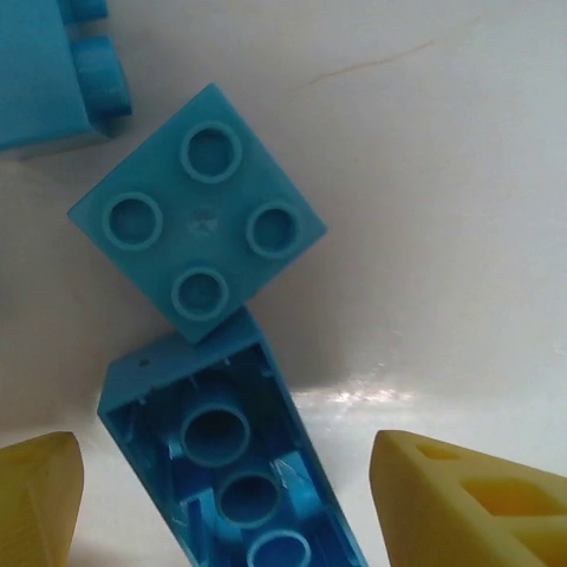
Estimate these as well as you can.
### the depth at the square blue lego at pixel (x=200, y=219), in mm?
Approx. 76 mm.

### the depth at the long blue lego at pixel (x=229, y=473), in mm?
Approx. 88 mm.

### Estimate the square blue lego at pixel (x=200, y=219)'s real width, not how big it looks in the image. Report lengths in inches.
Approx. 1.2 in.

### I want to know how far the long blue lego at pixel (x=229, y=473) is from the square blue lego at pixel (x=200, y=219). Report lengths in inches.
Approx. 1.9 in.

